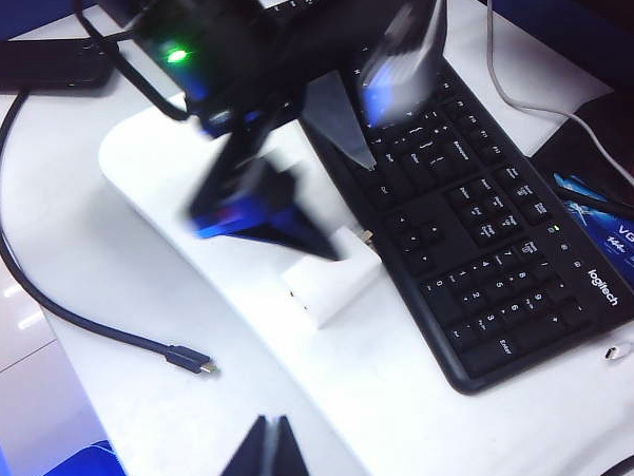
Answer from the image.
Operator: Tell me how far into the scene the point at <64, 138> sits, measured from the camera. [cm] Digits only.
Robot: 51.5
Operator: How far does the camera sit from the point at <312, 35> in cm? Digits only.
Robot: 20.7
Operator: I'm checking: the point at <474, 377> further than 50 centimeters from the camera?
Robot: no
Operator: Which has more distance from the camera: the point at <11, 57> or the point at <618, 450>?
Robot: point at <11, 57>
